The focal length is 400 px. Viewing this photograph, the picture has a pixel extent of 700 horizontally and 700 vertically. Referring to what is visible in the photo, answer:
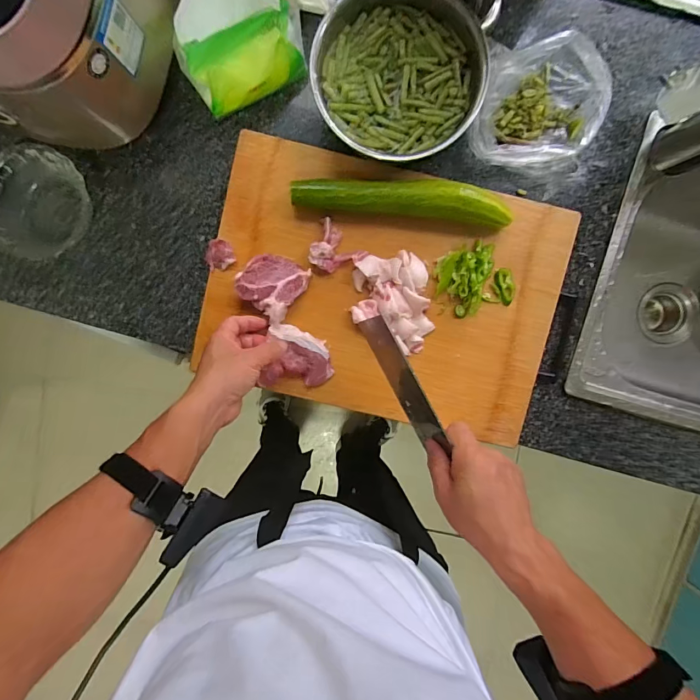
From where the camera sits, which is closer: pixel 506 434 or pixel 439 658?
pixel 439 658

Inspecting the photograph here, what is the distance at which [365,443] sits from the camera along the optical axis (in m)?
1.280

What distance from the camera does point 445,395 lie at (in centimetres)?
53.6

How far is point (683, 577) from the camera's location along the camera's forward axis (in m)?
1.341

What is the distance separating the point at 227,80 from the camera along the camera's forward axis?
476 mm

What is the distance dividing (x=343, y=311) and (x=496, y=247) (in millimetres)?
215

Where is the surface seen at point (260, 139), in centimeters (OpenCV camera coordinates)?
(-11.2, -26.4, 50.6)

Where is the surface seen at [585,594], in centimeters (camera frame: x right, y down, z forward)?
(19.3, 20.0, 33.1)

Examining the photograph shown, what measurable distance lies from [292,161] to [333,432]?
101.3cm

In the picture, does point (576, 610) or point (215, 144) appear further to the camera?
point (215, 144)

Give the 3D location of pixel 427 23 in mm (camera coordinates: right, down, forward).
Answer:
(90, -377, 467)

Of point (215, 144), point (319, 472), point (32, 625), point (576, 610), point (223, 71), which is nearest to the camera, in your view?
point (32, 625)

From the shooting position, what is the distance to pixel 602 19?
20.52 inches

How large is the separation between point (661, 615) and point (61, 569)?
184.9 cm

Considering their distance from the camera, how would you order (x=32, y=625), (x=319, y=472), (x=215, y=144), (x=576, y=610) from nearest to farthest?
1. (x=32, y=625)
2. (x=576, y=610)
3. (x=215, y=144)
4. (x=319, y=472)

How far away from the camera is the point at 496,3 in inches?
20.06

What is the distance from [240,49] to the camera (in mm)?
459

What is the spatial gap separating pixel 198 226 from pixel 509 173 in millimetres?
413

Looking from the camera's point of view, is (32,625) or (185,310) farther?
(185,310)

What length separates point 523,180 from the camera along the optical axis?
528 mm

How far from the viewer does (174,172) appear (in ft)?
1.722

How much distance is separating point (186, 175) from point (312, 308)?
23.9 cm

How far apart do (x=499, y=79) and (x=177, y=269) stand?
0.459 meters
